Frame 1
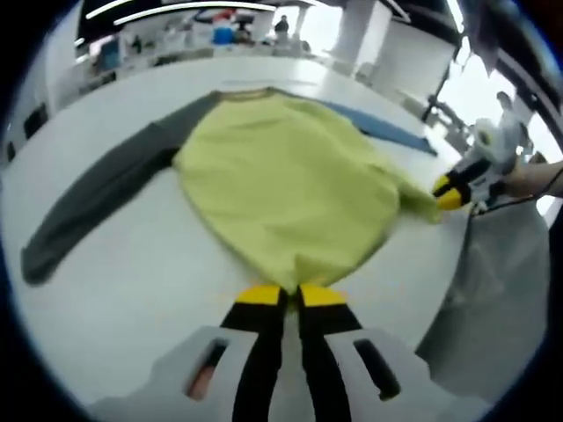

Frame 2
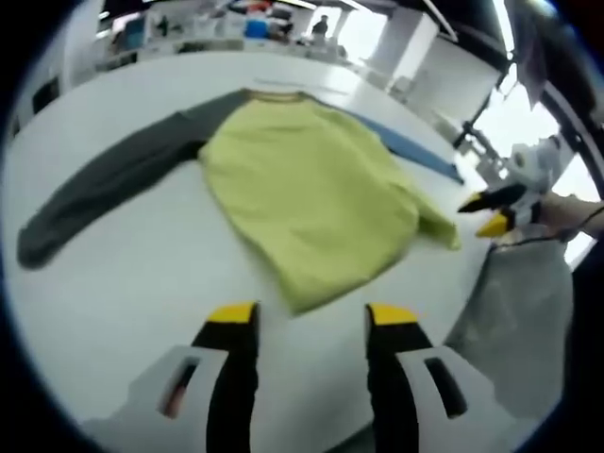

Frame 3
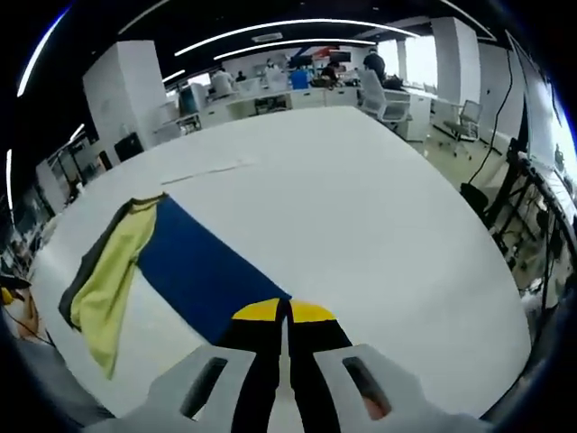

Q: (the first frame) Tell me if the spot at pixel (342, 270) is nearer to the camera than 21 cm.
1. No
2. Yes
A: 2.
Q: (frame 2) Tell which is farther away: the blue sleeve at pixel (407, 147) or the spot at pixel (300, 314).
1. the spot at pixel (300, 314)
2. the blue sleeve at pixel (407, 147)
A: 2.
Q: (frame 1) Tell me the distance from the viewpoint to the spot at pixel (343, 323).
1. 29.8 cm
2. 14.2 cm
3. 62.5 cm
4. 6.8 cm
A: 4.
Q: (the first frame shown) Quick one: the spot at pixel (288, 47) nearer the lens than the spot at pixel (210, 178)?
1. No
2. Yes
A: 1.
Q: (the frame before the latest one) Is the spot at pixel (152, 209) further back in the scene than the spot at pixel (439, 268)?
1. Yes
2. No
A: 2.
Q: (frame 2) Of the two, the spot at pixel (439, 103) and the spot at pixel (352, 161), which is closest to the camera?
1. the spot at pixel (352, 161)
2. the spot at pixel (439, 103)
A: 1.
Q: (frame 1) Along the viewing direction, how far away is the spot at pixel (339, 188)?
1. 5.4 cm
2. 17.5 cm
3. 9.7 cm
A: 2.
